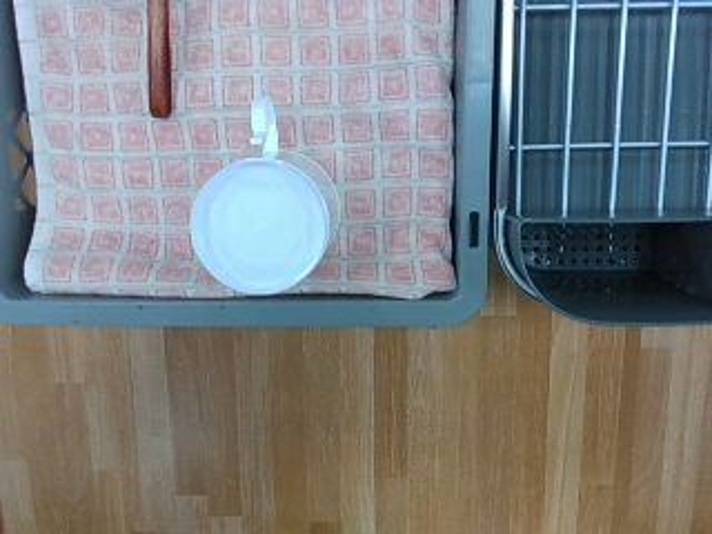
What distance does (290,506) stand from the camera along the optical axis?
556mm

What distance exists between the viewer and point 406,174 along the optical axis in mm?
398

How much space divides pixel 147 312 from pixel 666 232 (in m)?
0.316

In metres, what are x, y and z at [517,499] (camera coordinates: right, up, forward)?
(0.120, -0.187, 0.547)

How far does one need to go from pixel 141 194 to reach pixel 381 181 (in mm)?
145

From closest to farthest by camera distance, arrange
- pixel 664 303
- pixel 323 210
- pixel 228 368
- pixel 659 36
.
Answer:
pixel 323 210
pixel 664 303
pixel 659 36
pixel 228 368

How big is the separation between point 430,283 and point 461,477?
22.4cm

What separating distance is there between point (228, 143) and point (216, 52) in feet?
0.168

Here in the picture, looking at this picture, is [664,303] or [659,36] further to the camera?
[659,36]

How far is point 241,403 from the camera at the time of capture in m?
0.537

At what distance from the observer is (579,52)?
0.439 metres

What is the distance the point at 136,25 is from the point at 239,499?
1.204 ft

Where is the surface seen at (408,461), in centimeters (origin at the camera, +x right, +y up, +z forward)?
(3.2, -15.6, 54.3)

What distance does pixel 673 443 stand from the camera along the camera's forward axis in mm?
531

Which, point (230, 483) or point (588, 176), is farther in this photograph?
point (230, 483)

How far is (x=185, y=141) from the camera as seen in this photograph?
0.400m

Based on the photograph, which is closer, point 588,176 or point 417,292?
point 417,292

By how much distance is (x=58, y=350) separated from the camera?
533mm

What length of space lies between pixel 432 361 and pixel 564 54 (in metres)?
0.238

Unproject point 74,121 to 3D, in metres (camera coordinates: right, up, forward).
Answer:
(-0.173, 0.085, 0.404)

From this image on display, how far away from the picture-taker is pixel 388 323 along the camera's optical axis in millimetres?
393

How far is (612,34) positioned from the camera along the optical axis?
1.431ft

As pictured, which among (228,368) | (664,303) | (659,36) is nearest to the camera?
(664,303)
